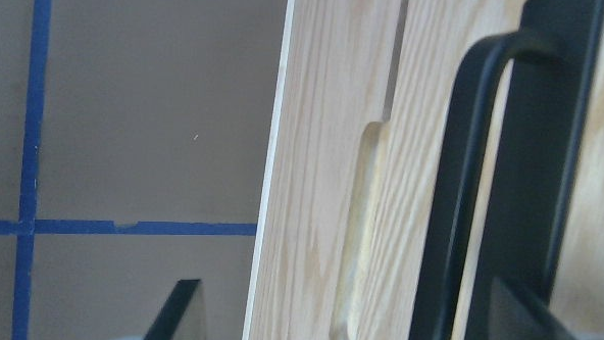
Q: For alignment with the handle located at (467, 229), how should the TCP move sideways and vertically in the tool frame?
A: 3.3 cm right, 2.8 cm up
